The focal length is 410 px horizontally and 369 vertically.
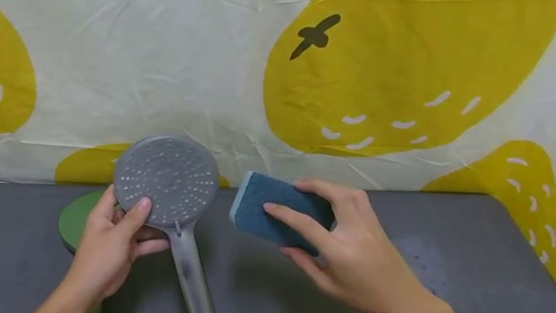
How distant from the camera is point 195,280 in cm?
44.8

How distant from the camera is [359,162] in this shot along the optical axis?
0.687 meters

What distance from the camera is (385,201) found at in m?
0.789

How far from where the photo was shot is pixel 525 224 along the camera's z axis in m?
0.753

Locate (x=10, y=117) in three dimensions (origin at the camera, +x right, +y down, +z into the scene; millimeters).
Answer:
(-378, -62, 525)

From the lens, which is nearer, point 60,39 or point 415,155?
point 60,39

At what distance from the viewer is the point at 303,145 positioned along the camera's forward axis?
0.622 meters

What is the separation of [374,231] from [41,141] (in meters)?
0.474

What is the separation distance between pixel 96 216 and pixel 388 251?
287 millimetres

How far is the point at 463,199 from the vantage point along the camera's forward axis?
0.826 m

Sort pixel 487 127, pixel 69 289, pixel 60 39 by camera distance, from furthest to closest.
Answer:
1. pixel 487 127
2. pixel 60 39
3. pixel 69 289

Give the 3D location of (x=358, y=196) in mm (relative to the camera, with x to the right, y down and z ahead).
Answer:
(74, 42, 427)

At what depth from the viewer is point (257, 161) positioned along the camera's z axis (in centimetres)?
63.1

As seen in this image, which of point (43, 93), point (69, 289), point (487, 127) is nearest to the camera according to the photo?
point (69, 289)

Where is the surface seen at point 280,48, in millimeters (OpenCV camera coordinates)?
(2, -132, 472)

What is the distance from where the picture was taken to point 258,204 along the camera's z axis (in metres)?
0.428

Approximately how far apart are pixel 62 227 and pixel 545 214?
0.696 meters

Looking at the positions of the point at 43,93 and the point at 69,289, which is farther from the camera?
the point at 43,93

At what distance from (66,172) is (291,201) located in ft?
1.362

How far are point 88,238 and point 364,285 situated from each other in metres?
0.263

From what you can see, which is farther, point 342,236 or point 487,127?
point 487,127

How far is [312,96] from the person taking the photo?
542 mm

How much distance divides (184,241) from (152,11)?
276 mm
